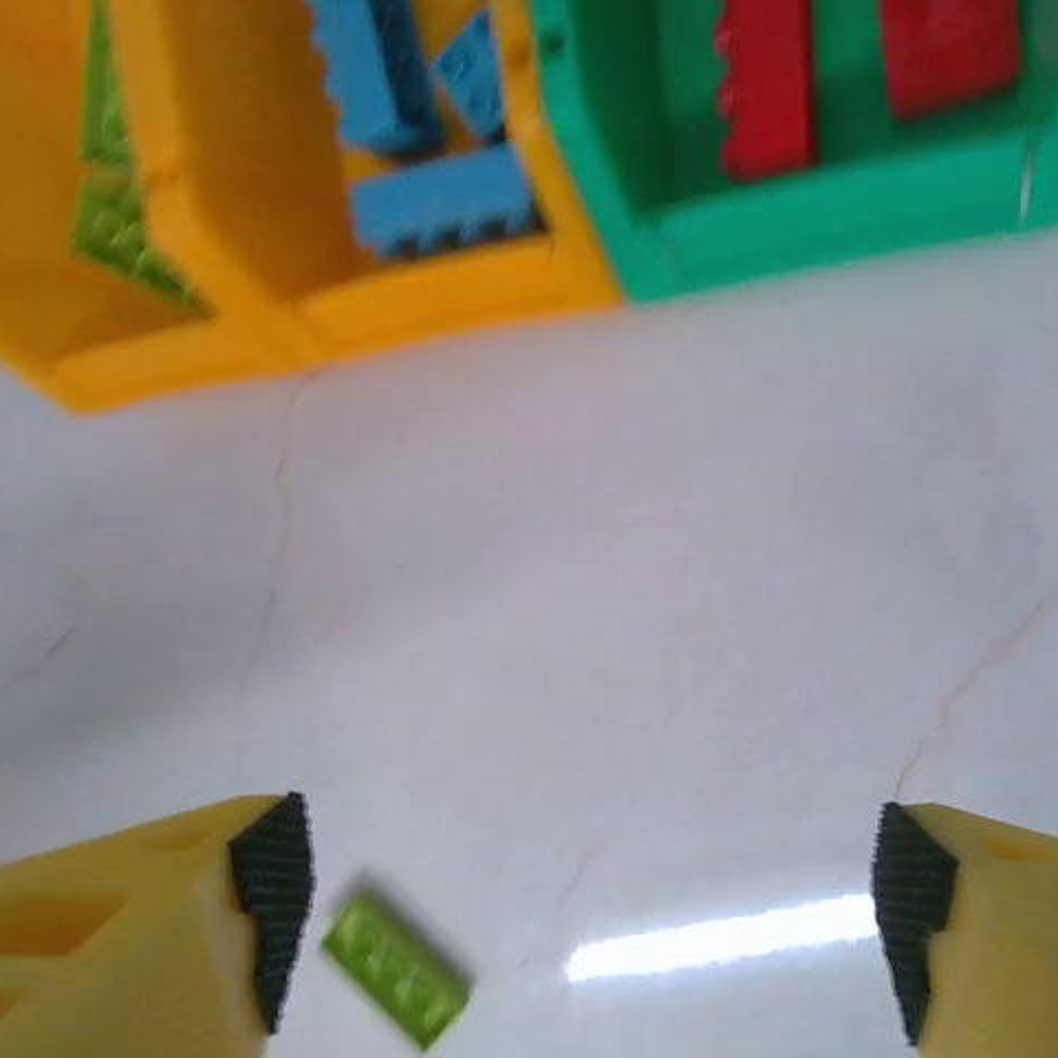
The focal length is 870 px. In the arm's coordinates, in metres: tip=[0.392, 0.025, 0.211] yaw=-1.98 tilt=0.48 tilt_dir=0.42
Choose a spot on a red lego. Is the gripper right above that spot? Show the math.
Red lego: at (759, 98)
Going straight down, the gripper lands at: (815, 549)
Offset right in the image ≈ -0.015 m
Offset up in the image ≈ 0.128 m
Image right, in the arm's axes = (cos(yaw), sin(yaw)) = (cos(-1.98), sin(-1.98)) = (-0.398, -0.917)
Image up, in the arm's axes = (-sin(yaw), cos(yaw)) = (0.917, -0.398)
Move = offset right · image right + offset up · image up = -0.015 · (-0.398, -0.917) + 0.128 · (0.917, -0.398) = (0.123, -0.037) m
New position = tip + move = (0.392, 0.025) + (0.123, -0.037) = (0.515, -0.012) m
Distance to move = √(0.123² + (-0.037)²) = 0.128 m
Lined up (within 0.02 m)? 0.128 ≥ 0.02, so no
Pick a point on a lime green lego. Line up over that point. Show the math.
Lime green lego: at (413, 981)
Going straight down, the gripper lands at: (815, 549)
Offset right in the image ≈ -0.152 m
Offset up in the image ≈ -0.191 m
Image right, in the arm's axes = (cos(yaw), sin(yaw)) = (cos(-1.98), sin(-1.98)) = (-0.398, -0.917)
Image up, in the arm's axes = (-sin(yaw), cos(yaw)) = (0.917, -0.398)
Move = offset right · image right + offset up · image up = -0.152 · (-0.398, -0.917) + (-0.191) · (0.917, -0.398) = (-0.115, 0.215) m
New position = tip + move = (0.392, 0.025) + (-0.115, 0.215) = (0.277, 0.240) m
Distance to move = √((-0.115)² + 0.215²) = 0.244 m
Already lined up (within 0.02 m)? 0.244 ≥ 0.02, so no
